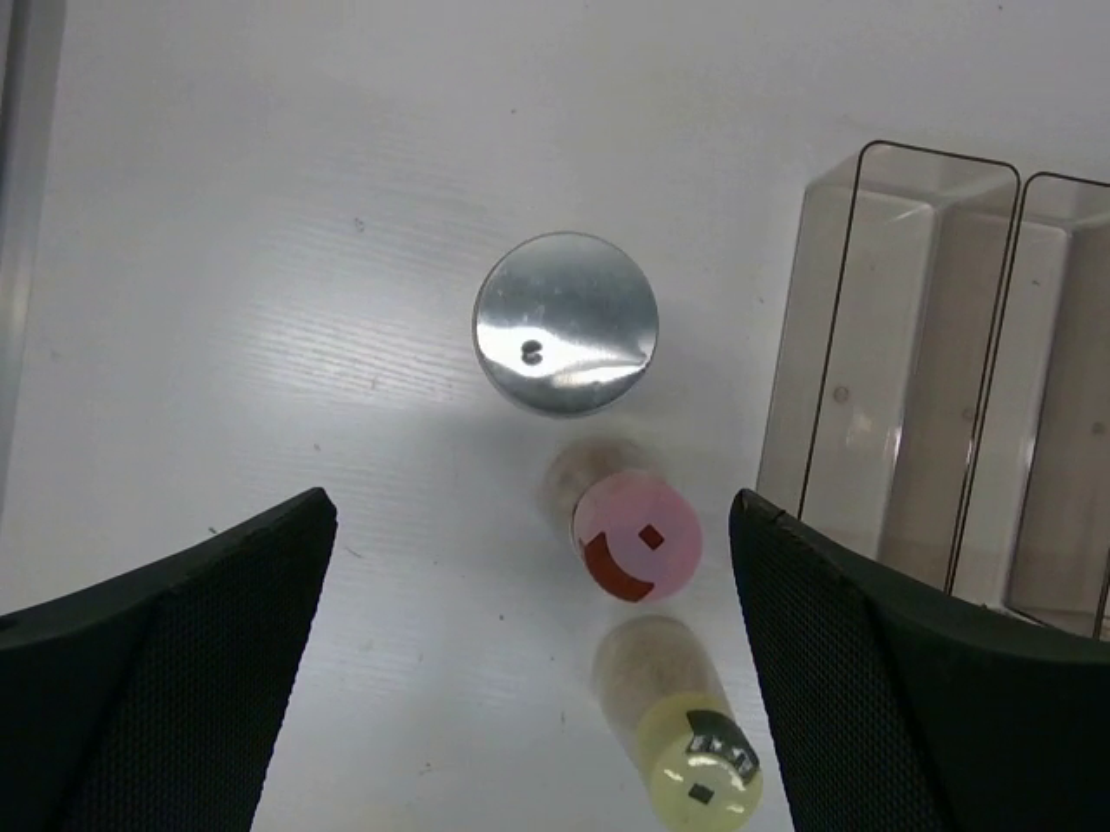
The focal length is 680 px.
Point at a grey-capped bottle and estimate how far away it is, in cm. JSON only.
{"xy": [568, 323], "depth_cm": 21.1}
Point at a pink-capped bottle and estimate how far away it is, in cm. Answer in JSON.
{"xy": [637, 536], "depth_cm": 26.0}
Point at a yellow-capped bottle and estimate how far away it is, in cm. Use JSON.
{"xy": [703, 770], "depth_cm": 26.9}
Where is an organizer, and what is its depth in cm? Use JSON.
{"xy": [902, 347], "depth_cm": 37.5}
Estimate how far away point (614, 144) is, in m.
0.356
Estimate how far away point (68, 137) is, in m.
0.335
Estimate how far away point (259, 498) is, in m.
0.352
